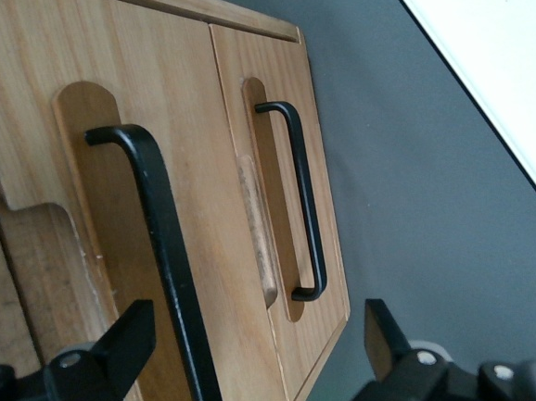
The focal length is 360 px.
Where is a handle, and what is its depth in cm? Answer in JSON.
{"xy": [138, 144], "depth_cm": 14.7}
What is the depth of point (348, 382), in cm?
47.7
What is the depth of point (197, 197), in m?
0.221
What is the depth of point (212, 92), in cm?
24.3
